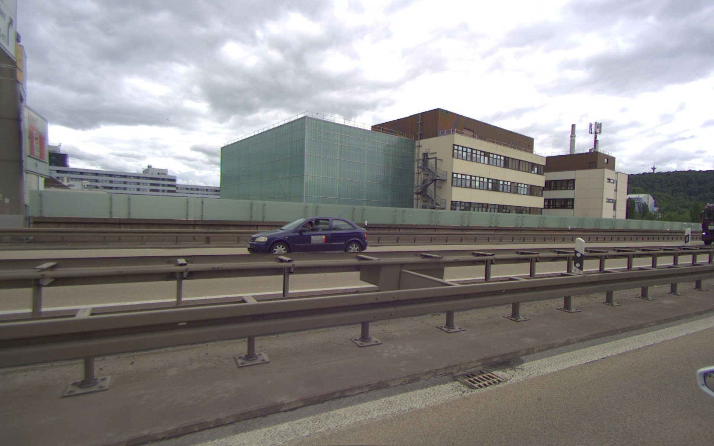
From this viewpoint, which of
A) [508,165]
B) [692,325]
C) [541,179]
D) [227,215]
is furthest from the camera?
[541,179]

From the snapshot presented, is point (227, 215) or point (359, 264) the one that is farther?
point (227, 215)

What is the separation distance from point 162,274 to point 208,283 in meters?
2.18

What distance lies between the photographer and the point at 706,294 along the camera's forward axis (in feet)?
25.8

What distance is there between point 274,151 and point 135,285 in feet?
170

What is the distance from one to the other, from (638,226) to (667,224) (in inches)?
338

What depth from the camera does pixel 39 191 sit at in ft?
48.3

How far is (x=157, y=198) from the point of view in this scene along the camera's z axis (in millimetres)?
16632

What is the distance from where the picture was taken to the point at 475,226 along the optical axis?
27.1 meters

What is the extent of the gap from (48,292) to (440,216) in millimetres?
22133

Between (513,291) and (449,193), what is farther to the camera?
(449,193)

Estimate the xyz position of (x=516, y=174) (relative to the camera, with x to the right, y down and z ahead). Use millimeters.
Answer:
(29681, -9327, 69384)

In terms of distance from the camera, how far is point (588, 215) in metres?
77.4

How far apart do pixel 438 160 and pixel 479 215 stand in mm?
32904

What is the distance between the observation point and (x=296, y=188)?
50.9m

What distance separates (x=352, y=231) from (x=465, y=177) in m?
51.5

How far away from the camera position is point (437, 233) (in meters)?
23.4

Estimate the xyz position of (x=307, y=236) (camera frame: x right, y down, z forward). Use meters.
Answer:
(-1.68, 0.35, 11.87)

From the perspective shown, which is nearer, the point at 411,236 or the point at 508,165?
the point at 411,236

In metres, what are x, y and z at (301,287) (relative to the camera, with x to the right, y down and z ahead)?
(-1.06, 1.08, 6.62)

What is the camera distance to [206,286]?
21.4 ft

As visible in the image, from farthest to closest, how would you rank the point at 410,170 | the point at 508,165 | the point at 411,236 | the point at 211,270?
the point at 508,165, the point at 410,170, the point at 411,236, the point at 211,270

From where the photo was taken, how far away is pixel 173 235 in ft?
56.3
